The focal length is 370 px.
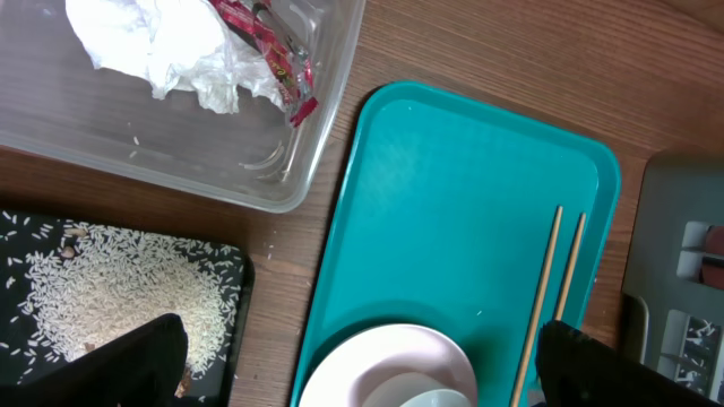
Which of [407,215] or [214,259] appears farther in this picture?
[407,215]

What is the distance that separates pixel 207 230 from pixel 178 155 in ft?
0.226

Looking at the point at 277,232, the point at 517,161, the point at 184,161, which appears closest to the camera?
the point at 184,161

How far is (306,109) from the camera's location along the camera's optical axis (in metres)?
0.254

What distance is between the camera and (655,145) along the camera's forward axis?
0.430 m

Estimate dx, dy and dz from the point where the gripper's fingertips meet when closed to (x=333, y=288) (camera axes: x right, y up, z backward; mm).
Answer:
(-28, -48, -261)

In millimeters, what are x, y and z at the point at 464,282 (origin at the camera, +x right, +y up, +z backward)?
(107, -82, -388)

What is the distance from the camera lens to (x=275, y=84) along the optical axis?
0.296 meters

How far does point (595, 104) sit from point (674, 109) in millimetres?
114

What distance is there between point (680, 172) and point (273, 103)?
433 millimetres

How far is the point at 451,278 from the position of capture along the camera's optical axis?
1.260 feet

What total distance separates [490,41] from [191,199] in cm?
32.4

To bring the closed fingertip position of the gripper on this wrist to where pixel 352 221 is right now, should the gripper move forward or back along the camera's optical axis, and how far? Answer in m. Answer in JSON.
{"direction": "forward", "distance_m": 0.259}

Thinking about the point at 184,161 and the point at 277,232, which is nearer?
the point at 184,161

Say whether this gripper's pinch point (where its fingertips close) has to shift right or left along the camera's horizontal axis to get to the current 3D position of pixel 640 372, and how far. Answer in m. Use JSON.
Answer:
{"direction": "right", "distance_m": 0.051}

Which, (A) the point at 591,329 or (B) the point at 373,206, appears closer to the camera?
(B) the point at 373,206

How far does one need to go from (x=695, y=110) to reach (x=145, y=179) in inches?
23.59

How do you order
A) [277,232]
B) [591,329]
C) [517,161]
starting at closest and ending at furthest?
[277,232] < [517,161] < [591,329]

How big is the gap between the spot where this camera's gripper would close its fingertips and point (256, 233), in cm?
26.0

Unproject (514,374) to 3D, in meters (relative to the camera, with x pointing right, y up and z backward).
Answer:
(0.172, -0.194, -0.416)

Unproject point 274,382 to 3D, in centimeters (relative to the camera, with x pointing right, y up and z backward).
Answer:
(-8.6, -17.3, -35.4)

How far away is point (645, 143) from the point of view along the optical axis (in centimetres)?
42.6

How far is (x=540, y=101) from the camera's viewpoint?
15.28 inches

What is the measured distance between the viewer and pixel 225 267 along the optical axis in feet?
1.078

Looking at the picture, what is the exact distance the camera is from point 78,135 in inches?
11.48

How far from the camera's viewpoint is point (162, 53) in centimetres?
26.1

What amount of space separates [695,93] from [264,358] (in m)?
0.573
